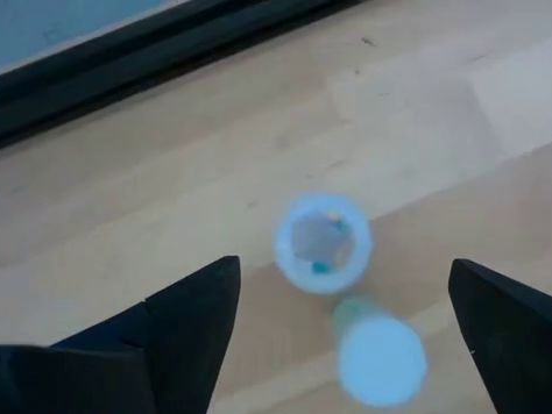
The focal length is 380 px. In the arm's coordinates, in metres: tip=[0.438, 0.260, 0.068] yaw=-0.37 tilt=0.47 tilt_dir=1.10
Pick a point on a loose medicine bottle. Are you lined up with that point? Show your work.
Loose medicine bottle: at (323, 240)
Going straight down, the gripper lands at: (343, 276)
Gap right in the picture ~ -0.007 m
Gap up in the picture ~ 0.011 m
Picture right, in the arm's axes = (cos(yaw), sin(yaw)) = (cos(-0.37), sin(-0.37)) = (0.932, -0.362)
Picture up, in the arm's axes = (-sin(yaw), cos(yaw)) = (0.362, 0.932)
Move = gap right * picture right + gap up * picture up = -0.007 * (0.932, -0.362) + 0.011 * (0.362, 0.932) = (-0.003, 0.013) m
Goal = tip + move = (0.438, 0.260) + (-0.003, 0.013) = (0.435, 0.273) m
Distance to move = sqrt((-0.003)**2 + 0.013**2) = 0.013 m
Lined up (within 0.02 m)? 0.013 < 0.02, so yes
